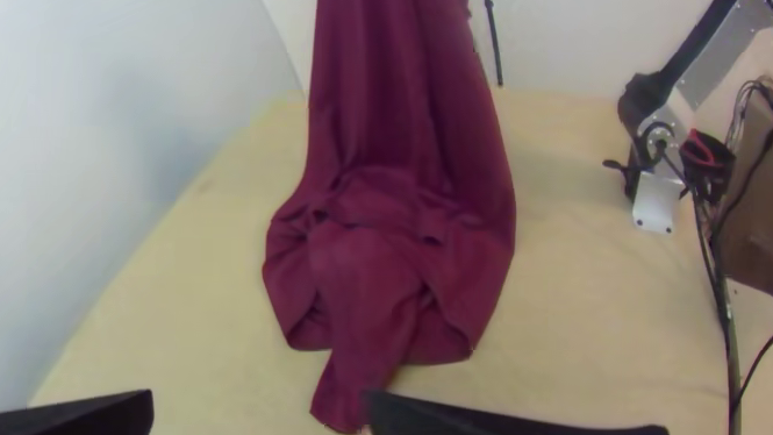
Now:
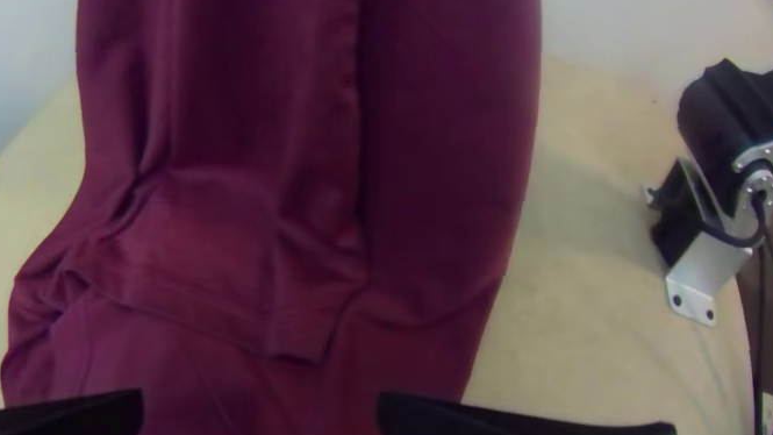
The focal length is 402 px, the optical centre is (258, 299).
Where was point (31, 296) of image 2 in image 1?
[288, 226]
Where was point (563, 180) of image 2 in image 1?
[567, 169]
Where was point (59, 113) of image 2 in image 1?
[251, 143]
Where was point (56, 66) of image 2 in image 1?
[226, 111]
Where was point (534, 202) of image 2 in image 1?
[548, 181]
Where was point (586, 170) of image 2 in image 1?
[584, 162]
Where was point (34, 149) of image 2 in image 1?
[239, 164]
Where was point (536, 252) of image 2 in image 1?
[548, 203]
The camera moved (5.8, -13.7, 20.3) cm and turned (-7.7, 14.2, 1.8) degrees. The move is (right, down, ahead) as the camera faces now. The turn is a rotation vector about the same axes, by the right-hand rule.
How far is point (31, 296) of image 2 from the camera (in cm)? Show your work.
Same point in image 1: (288, 226)
Lens distortion: too large to triangulate
Depth ≈ 21.5 cm
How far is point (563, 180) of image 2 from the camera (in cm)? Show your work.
Same point in image 1: (567, 169)
Lens distortion: too large to triangulate
Depth ≈ 21.2 cm
